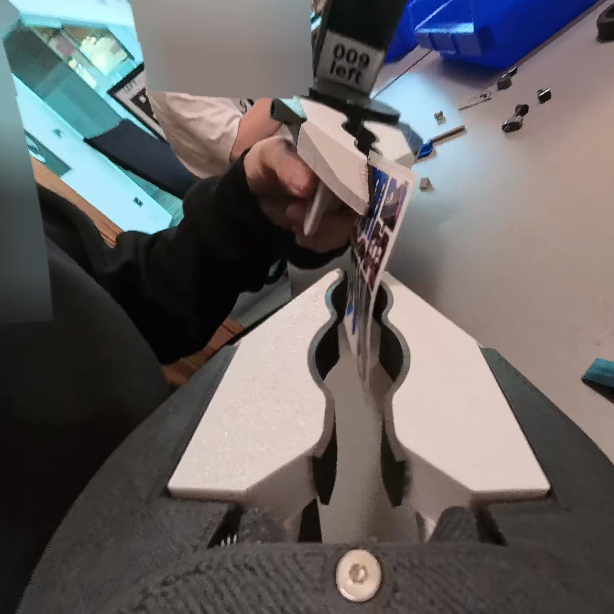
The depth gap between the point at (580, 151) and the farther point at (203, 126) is 844 mm.
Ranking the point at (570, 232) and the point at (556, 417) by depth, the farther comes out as the point at (570, 232).
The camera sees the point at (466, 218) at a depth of 261 mm.
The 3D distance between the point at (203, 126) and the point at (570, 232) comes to 1064 mm.
